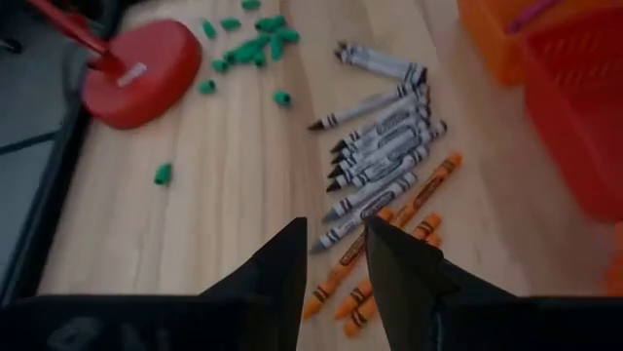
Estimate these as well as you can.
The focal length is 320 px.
Operator: What vertical jog, in the gripper's own frame, puts the fingertips in line with the orange basket at pixel (488, 15)?
A. 0.086 metres down
B. 0.086 metres up
Robot: B
Operator: What vertical jog, in the gripper's own frame, puts the fingertips in line with the silvery grey crayon at pixel (382, 98)?
A. 0.029 metres up
B. 0.029 metres down
Robot: A
Operator: lateral offset of the silvery grey crayon at pixel (382, 98) from the end effector's fingertips.
A. 0.045 metres right
B. 0.045 metres left
Robot: A
Operator: left/right distance from the fingertips to the orange crayon at pixel (426, 227)
A. 0.062 metres left
B. 0.062 metres right
Robot: B
